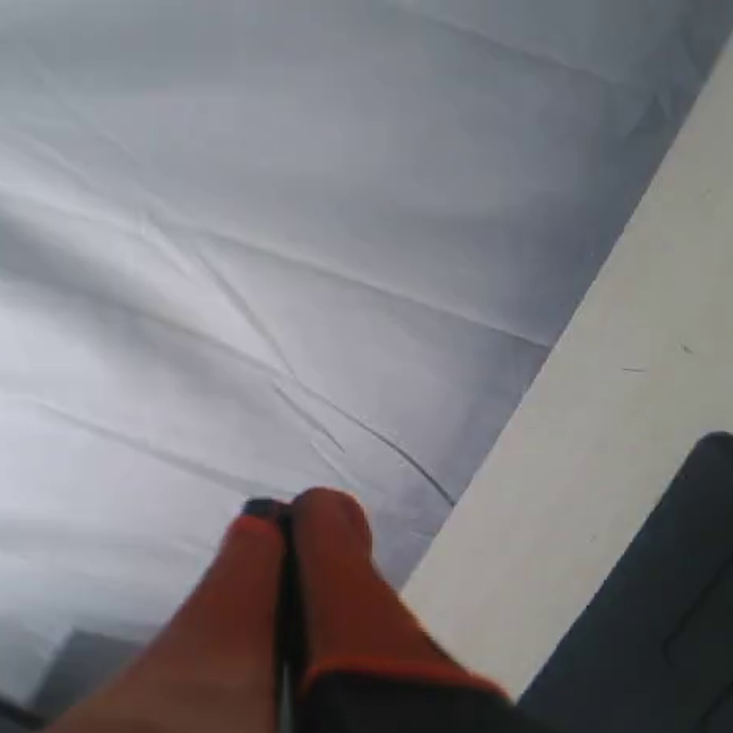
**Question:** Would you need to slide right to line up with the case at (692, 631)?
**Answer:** yep

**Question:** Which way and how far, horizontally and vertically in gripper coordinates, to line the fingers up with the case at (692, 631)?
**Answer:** right: 18.7cm, down: 17.9cm

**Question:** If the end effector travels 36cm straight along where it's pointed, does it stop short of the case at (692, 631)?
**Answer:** nope

